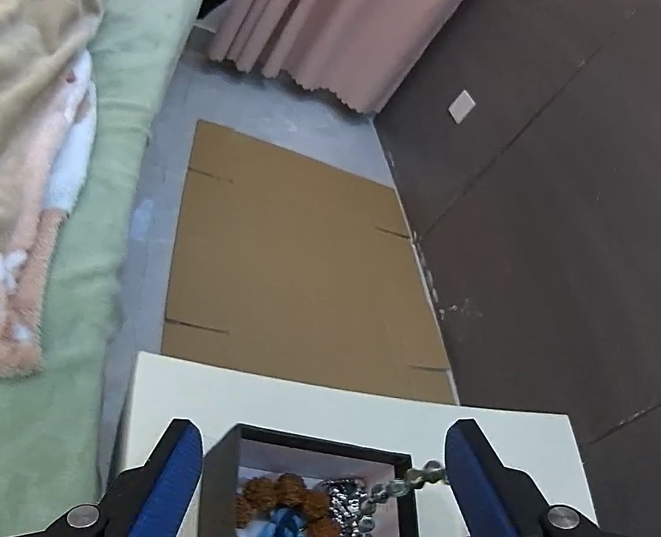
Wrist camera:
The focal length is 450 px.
what is distance of pixel (394, 87) to the camera
[inches]
approximately 62.0 inches
what is distance of pixel (353, 385) to the camera
[inches]
approximately 34.9 inches
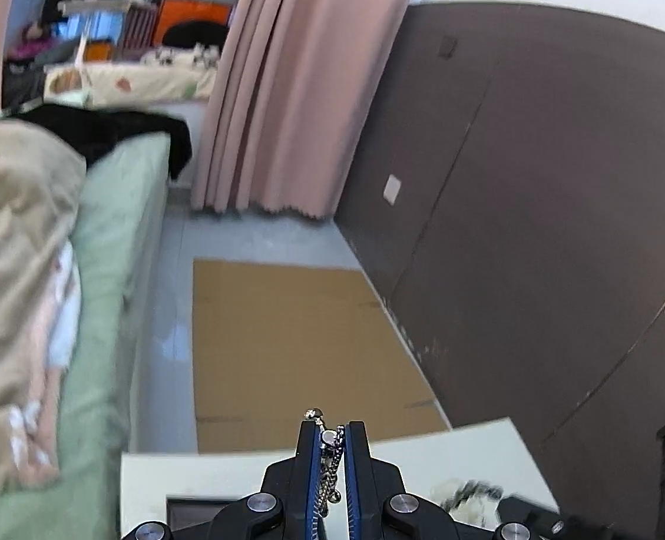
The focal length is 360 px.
what is distance of pixel (354, 129) to the camera
[inches]
approximately 59.0 inches
what is distance of pixel (440, 307) to the camera
[inches]
approximately 41.1 inches
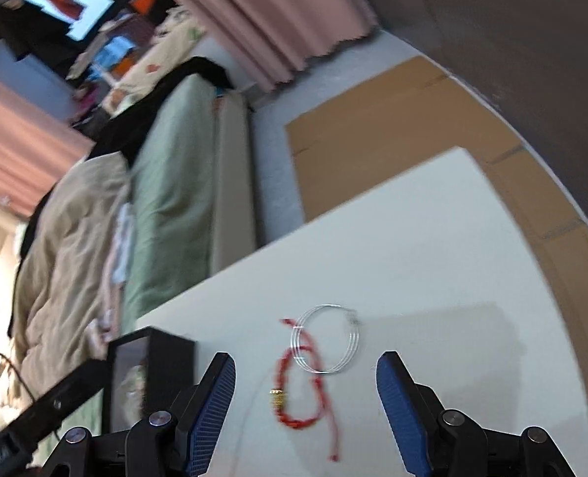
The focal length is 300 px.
what is distance of pixel (430, 38) to the camera
[inches]
approximately 32.2 inches
what is distance of pixel (467, 253) to the camera
[inches]
approximately 6.7 inches
